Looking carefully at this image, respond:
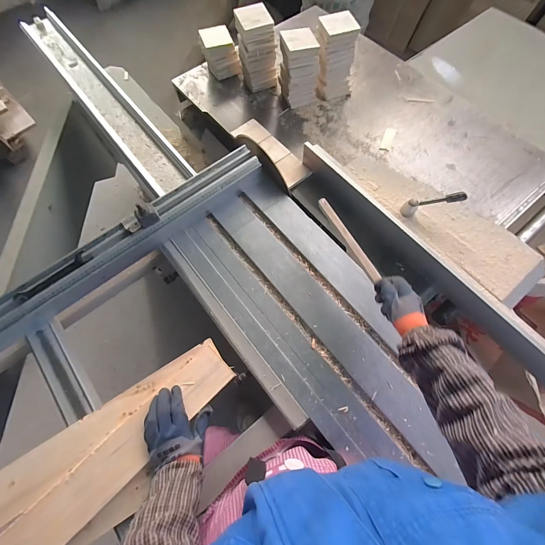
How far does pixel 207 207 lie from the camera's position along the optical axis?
29.77 inches

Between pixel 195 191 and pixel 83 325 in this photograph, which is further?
pixel 83 325

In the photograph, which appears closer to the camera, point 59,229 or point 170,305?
point 59,229

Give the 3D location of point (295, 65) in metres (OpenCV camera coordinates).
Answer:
(0.063, -0.573, 0.768)

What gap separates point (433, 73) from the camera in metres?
0.920

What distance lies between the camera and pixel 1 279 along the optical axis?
940 millimetres

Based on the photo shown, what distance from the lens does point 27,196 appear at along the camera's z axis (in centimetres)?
110.2

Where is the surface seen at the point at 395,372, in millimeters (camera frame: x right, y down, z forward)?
(260, 212, 588)

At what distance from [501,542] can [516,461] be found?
0.188 metres

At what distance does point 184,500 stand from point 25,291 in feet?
1.772

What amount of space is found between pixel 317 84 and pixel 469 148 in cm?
48.9

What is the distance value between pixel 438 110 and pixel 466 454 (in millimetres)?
929

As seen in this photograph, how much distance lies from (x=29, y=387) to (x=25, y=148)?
5.933 feet

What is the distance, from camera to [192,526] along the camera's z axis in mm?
414

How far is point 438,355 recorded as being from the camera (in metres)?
0.419

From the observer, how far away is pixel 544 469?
314mm

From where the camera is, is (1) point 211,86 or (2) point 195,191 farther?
(1) point 211,86

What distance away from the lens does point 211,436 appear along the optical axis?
868 mm

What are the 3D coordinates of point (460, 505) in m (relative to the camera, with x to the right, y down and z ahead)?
(0.152, 0.189, 0.225)

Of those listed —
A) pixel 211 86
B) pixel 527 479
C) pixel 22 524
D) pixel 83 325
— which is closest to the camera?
pixel 527 479

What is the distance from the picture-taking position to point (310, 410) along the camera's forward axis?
57.0 centimetres

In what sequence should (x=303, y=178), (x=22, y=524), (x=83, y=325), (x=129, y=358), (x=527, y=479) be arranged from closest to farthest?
1. (x=527, y=479)
2. (x=22, y=524)
3. (x=303, y=178)
4. (x=83, y=325)
5. (x=129, y=358)

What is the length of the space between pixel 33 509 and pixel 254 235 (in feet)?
2.194
